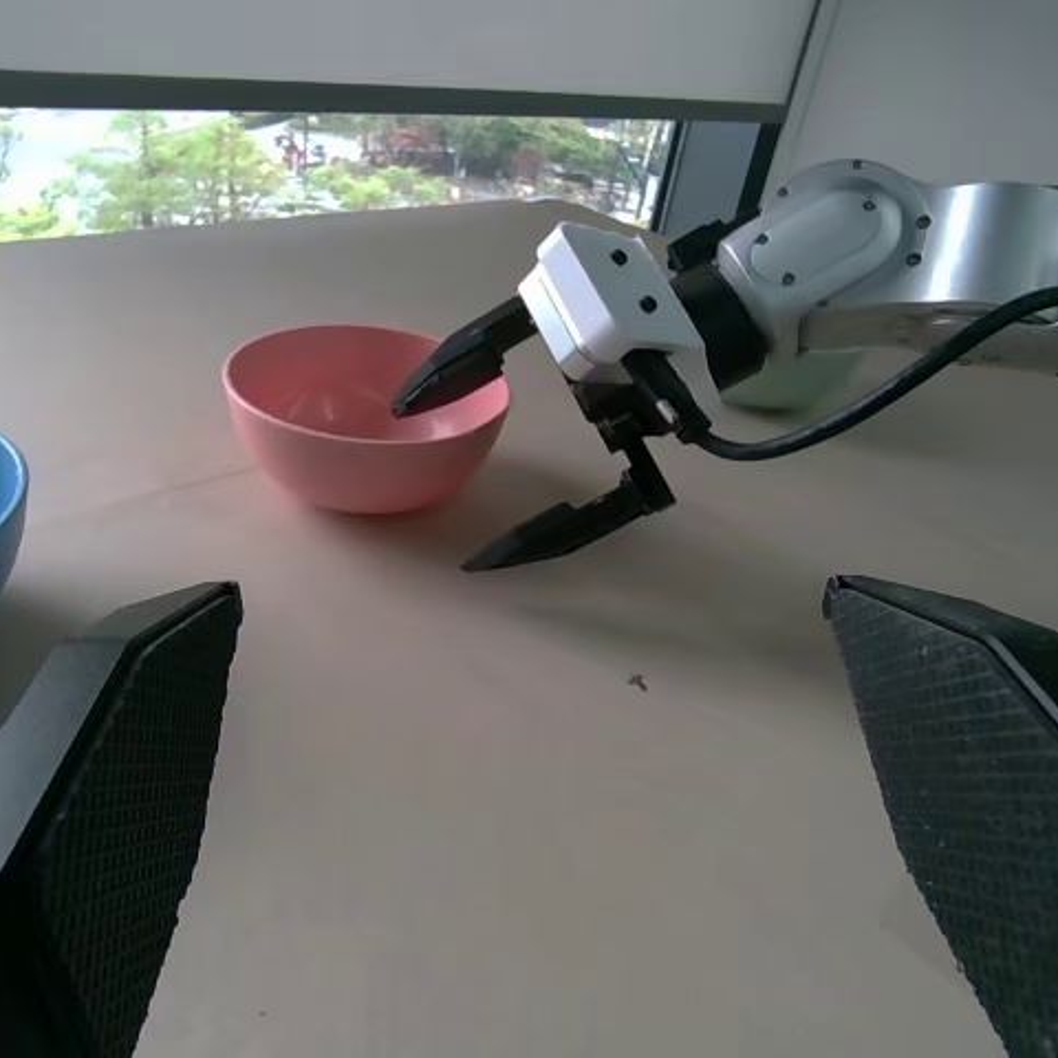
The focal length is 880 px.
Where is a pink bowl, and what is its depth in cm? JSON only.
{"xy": [311, 391], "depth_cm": 43.4}
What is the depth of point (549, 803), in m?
0.268
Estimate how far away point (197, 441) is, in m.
0.427
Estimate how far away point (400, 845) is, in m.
0.248
